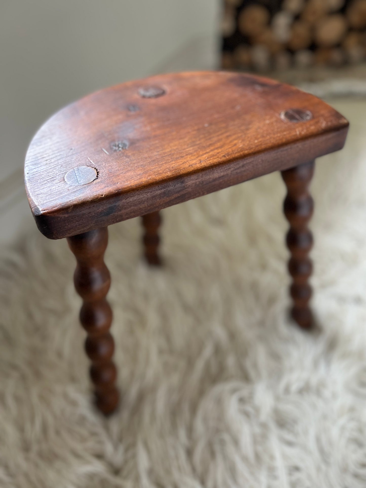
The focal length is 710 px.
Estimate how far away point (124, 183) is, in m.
0.629
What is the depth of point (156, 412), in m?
0.782
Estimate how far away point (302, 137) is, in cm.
68.2
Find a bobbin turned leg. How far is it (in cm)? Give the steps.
Position in the image: (96, 313)
Edge pixels: (88, 233), (107, 414)
Apparent size = √((107 - 88)² + (414 - 233)²) = 182 px
Real size ≈ 18.0 cm
Distance from the camera = focal length · real size / apparent size = 710 · 18.0 / 182 = 70.2 cm
